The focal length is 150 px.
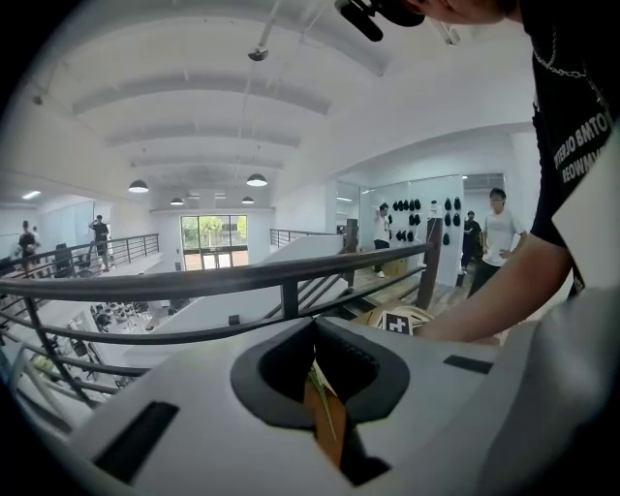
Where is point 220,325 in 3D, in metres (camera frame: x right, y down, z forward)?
(-1.238, 1.056, 1.671)

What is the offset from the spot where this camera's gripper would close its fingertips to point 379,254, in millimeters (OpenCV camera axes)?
(350, -19, 619)

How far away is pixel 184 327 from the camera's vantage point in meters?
1.413

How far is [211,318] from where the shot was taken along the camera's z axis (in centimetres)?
161.6

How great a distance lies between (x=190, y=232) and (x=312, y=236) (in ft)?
20.549

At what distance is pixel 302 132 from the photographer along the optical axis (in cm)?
331.9

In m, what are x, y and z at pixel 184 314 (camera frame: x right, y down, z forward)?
(-1.628, 0.859, 1.434)

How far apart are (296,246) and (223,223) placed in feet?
17.381

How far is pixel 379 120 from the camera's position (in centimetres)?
162.6

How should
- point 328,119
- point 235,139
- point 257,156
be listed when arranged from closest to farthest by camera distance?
point 328,119, point 235,139, point 257,156

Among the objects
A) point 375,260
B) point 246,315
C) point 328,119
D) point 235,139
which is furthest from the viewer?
point 235,139

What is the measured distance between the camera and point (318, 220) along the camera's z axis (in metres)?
3.595

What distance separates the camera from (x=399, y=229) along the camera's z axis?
338.5 centimetres

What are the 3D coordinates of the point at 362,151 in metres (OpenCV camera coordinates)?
(0.816, -1.526, 2.004)

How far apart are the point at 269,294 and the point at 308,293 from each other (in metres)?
0.539

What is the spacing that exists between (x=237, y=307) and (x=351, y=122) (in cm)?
348.0

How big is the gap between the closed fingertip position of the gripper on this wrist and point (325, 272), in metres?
0.471

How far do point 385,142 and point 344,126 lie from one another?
1.081 m

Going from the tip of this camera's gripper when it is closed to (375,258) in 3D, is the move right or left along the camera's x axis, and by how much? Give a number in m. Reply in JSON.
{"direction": "right", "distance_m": 0.319}

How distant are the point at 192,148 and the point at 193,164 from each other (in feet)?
1.933

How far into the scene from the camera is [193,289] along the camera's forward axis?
0.350 meters

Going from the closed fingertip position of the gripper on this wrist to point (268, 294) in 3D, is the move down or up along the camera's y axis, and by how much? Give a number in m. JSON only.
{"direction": "down", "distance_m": 0.595}

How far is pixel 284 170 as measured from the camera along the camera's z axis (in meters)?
4.905

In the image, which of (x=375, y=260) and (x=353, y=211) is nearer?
(x=375, y=260)

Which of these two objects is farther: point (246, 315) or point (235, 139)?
point (235, 139)

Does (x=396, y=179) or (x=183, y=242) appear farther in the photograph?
(x=183, y=242)

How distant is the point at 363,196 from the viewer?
397.3 cm
